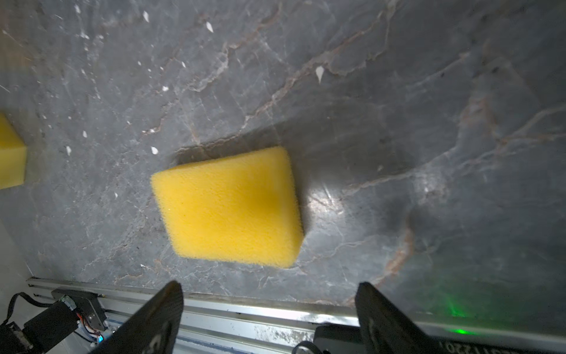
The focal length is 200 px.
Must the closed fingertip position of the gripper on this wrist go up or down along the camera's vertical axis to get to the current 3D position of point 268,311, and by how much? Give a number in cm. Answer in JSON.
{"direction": "down", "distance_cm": 6.5}

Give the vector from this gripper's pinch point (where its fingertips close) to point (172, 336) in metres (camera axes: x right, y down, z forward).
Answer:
(-0.039, 0.011, -0.013)

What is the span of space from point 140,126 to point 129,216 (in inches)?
4.42

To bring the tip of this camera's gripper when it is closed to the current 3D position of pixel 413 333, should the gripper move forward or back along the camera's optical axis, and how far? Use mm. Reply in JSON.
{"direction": "back", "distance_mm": 30}

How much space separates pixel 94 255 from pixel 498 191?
1.485ft

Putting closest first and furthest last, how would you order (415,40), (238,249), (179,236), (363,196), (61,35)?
(415,40) → (363,196) → (238,249) → (179,236) → (61,35)

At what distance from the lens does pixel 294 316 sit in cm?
17.0

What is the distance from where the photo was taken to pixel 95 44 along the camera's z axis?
177 millimetres

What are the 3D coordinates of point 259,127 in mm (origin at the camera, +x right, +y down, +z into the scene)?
(-8, -32, 136)

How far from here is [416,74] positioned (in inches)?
3.73

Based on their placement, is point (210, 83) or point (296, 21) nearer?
point (296, 21)

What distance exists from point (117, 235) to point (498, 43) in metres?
0.365

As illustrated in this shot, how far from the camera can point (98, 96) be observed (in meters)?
0.196

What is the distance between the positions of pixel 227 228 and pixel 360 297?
0.089 m

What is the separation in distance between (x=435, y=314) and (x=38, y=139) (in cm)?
47.0

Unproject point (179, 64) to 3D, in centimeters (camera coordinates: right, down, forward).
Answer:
(-6.7, -7.8, 14.8)

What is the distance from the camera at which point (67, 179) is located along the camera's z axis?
0.275 m

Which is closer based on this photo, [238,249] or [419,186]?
[419,186]

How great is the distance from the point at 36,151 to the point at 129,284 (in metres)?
0.228

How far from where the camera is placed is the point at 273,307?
178 mm

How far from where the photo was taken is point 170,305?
0.077m

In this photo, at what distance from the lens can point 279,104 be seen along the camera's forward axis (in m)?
0.126

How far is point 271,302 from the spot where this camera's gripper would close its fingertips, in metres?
0.100

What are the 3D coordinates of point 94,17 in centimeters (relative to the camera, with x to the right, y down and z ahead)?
(-15.0, -12.8, 16.9)

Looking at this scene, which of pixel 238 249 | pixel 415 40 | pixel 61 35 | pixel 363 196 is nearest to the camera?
pixel 415 40

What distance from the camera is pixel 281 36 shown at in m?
0.114
